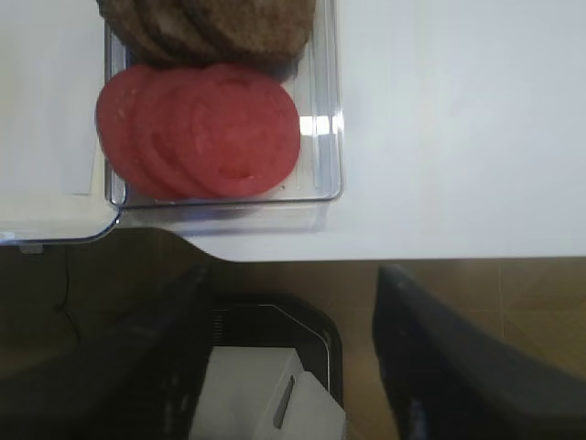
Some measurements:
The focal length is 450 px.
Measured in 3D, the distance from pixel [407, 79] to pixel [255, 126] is 10.4 centimeters.
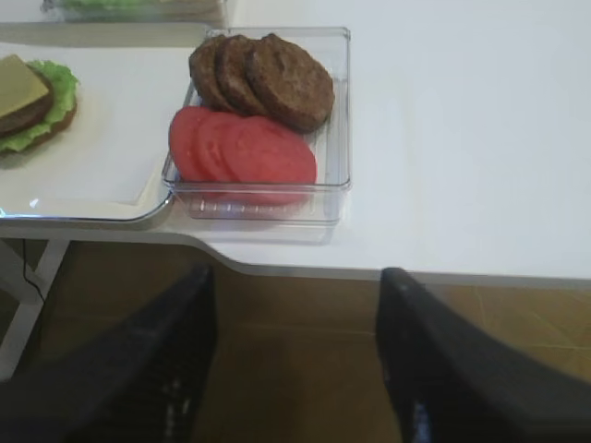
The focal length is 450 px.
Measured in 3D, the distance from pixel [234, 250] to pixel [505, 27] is 38.5 centimeters.
